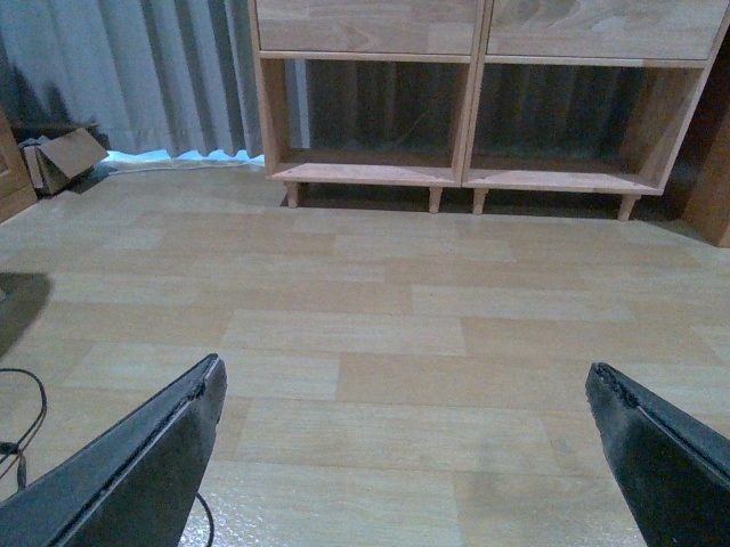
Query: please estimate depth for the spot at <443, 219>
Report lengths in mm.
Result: 1416 millimeters.
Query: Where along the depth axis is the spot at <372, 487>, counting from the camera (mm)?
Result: 647 millimeters.
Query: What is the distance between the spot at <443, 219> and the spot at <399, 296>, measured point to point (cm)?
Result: 46.2 centimeters.
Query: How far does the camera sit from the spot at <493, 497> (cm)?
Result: 63.8 centimeters.
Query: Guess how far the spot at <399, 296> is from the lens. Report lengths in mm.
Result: 1049 millimeters.
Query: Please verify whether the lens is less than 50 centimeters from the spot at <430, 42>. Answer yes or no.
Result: No.
